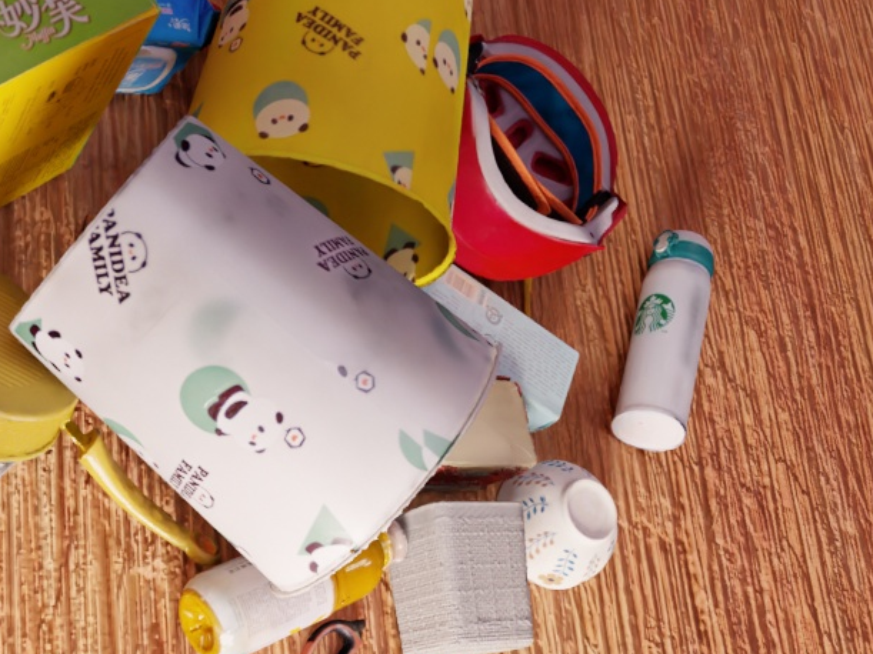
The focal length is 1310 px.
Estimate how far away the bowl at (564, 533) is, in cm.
112.7
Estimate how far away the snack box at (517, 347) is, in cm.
114.7
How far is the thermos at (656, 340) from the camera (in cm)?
124.8
